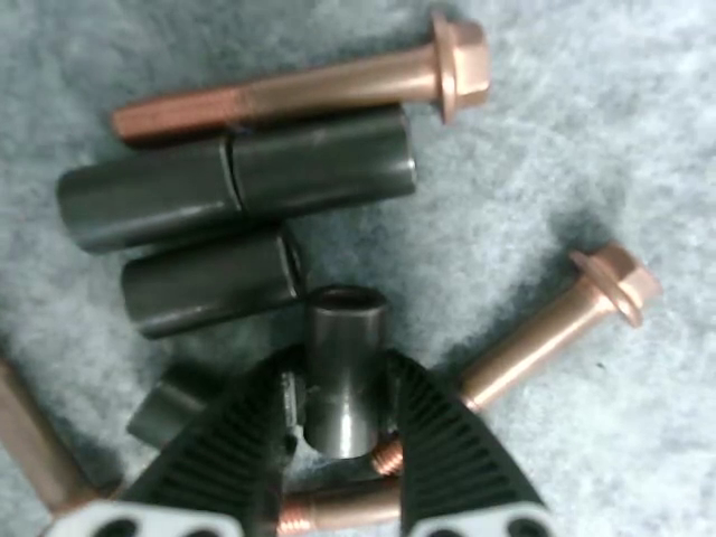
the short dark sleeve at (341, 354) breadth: 1.7 centimeters
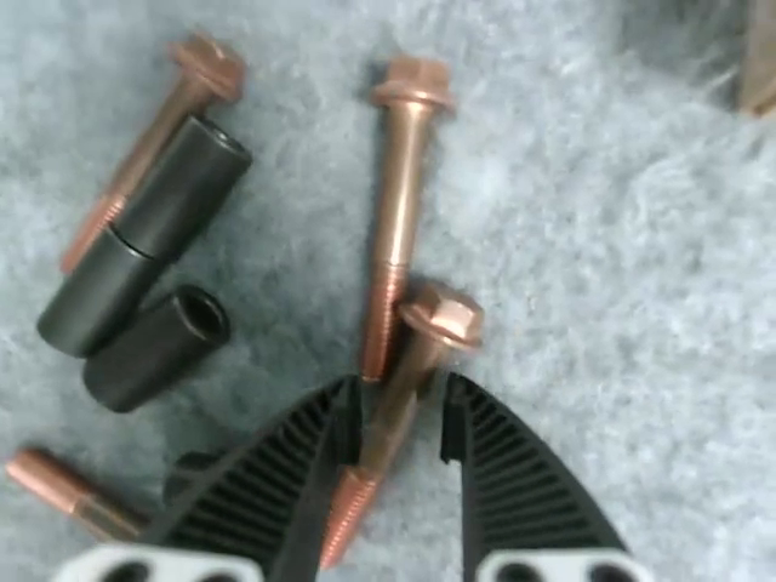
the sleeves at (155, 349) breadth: 1.8 centimeters
